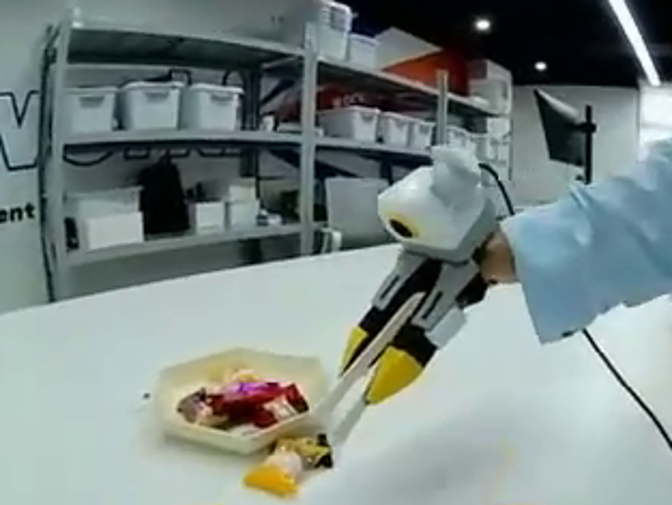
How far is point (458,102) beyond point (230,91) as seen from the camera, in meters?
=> 1.83
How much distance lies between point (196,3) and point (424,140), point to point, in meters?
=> 2.15
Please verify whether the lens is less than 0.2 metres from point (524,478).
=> No.
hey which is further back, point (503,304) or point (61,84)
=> point (61,84)
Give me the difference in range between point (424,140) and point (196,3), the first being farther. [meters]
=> 1.05
